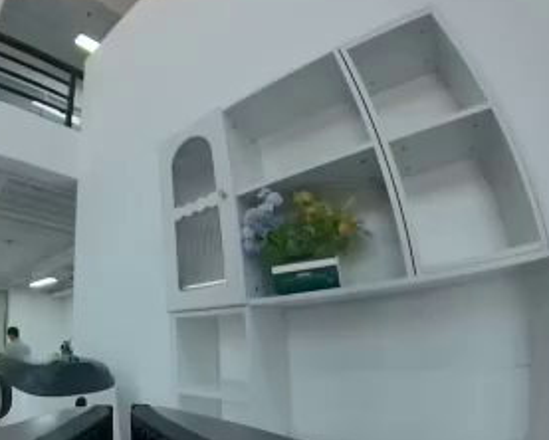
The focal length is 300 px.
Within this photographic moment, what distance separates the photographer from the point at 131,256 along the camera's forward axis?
141.3cm

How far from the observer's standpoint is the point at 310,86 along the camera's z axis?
0.984m

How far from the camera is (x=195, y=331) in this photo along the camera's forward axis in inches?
37.54

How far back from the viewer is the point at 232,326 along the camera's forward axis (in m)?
1.050

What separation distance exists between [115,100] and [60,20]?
7.562ft

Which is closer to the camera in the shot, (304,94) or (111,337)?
(304,94)

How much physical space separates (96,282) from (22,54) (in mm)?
2474

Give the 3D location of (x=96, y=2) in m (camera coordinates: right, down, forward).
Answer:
(-1.800, -2.705, 2.773)

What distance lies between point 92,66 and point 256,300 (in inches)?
106.37

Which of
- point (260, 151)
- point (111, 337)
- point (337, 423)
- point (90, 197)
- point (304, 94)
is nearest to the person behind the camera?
point (337, 423)

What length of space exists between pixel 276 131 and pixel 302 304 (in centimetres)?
63.2

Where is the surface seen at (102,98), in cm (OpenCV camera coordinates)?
(-123.3, -99.8, 198.5)

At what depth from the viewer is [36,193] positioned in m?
2.025

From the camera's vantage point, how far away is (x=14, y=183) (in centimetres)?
180.7

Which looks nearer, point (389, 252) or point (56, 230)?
point (389, 252)

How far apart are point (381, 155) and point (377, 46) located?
34.6 cm

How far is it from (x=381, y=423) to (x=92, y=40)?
4.485m

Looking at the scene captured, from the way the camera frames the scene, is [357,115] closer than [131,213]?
Yes

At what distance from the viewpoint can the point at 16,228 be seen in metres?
2.457

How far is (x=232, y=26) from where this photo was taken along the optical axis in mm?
1444

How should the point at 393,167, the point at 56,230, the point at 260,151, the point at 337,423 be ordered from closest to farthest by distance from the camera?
the point at 393,167 → the point at 337,423 → the point at 260,151 → the point at 56,230

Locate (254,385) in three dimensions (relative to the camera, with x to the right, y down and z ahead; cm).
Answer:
(-2.5, 42.6, 73.9)

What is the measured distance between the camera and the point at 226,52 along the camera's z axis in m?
1.420
